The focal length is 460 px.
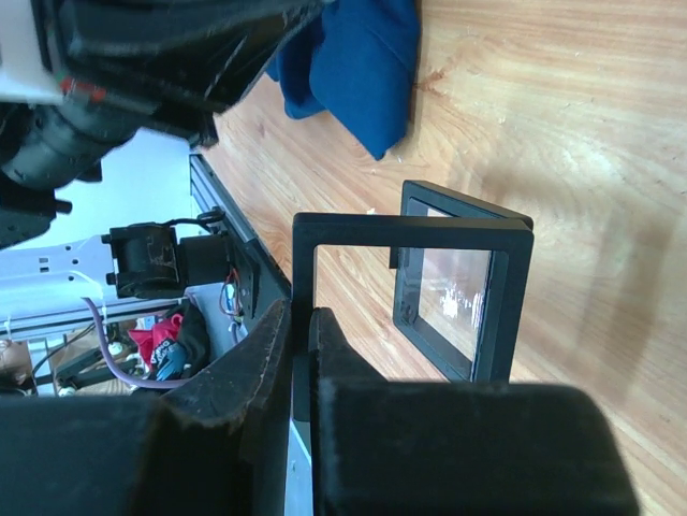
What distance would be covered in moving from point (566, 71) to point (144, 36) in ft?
0.58

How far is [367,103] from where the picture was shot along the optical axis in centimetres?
23.6

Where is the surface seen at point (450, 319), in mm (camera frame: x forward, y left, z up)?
(157, -36, -21)

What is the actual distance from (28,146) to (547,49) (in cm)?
26.9

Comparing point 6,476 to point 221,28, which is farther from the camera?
point 221,28

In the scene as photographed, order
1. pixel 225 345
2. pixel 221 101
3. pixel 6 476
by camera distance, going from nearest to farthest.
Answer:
pixel 6 476
pixel 221 101
pixel 225 345

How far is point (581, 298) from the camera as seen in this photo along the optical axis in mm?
166

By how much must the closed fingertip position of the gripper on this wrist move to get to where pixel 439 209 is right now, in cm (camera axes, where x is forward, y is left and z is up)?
(2.4, -4.9, 3.5)

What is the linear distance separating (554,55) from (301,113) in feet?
0.59

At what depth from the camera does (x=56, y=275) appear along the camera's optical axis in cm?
47.1

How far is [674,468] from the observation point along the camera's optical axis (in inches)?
5.69

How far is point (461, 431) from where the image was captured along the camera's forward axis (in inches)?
1.28

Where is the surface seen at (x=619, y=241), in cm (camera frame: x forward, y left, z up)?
(15.1, -8.8, 0.5)

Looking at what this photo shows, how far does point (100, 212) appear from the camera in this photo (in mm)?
785

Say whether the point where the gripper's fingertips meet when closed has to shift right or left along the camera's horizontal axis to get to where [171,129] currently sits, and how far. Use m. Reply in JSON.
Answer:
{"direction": "left", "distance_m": 0.082}

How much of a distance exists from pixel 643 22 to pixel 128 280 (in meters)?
0.49

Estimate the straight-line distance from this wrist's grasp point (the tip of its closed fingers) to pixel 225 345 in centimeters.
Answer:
61.0

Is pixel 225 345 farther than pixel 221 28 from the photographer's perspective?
Yes

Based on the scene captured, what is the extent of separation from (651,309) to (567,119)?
68 millimetres

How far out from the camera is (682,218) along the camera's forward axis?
0.440 ft

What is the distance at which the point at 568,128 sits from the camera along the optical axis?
16.1cm

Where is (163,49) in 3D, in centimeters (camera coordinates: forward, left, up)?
(20.9, 8.4, 9.7)

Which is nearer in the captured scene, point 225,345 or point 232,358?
point 232,358

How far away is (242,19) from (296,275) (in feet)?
0.51

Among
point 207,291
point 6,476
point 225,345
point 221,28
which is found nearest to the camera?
point 6,476

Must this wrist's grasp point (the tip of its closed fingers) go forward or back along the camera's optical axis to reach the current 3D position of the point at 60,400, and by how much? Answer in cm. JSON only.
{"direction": "back", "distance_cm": 11.6}

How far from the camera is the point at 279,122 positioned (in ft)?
1.33
